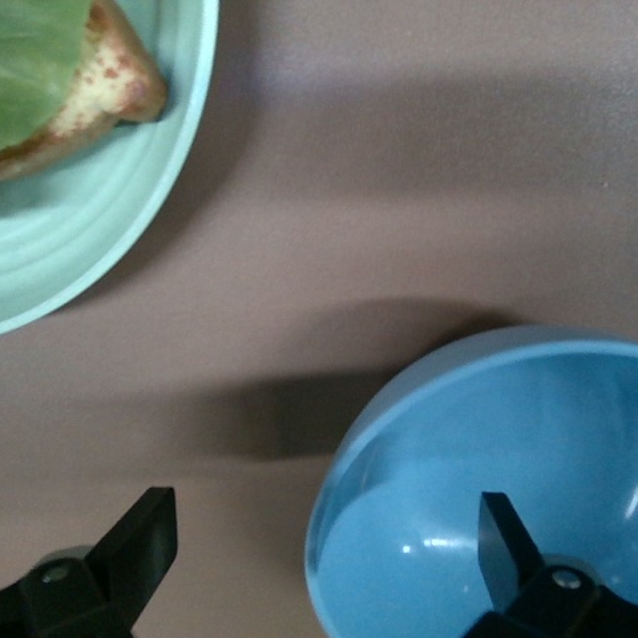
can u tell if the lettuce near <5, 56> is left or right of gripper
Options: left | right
left
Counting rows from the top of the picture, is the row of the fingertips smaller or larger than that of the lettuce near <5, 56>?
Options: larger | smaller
larger
